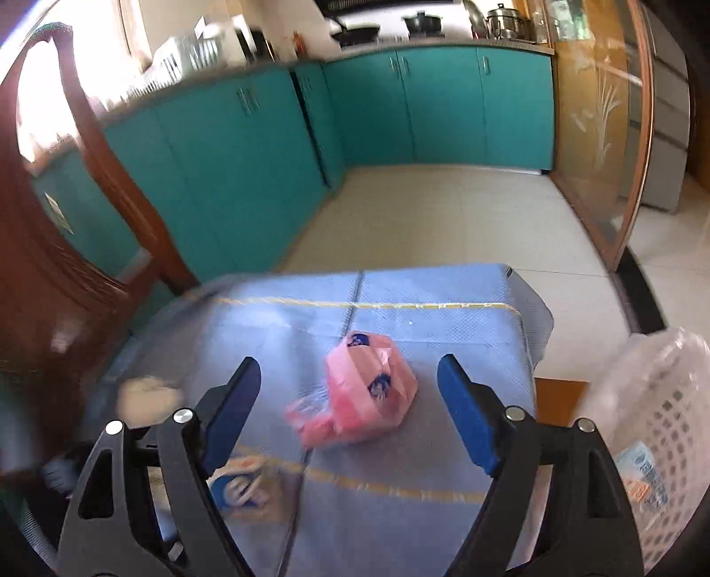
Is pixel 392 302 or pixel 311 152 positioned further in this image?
pixel 311 152

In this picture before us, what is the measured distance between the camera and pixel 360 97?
1.23 m

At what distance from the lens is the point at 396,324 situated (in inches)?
9.25

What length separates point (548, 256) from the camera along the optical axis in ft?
2.65

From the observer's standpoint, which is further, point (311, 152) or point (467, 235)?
point (311, 152)

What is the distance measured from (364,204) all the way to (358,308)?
1119mm

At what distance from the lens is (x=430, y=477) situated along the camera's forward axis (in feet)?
0.45

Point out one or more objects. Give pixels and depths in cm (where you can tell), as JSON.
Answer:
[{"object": "white trash basket", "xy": [656, 426]}, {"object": "pink wrapper", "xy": [364, 404], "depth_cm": 13.8}]

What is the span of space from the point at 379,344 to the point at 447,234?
94.6cm

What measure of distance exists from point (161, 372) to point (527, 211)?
134.1 centimetres

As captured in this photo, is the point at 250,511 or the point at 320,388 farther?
the point at 320,388

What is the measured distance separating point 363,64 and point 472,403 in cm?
157.1

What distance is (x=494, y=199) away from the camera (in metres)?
1.12

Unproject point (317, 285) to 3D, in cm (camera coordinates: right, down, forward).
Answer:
(-3.7, -0.3, 29.7)

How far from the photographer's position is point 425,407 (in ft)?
0.57

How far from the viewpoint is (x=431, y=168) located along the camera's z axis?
1426 mm

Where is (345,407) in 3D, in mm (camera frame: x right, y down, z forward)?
(-4, 65, 139)

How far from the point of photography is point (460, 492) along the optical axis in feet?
0.41
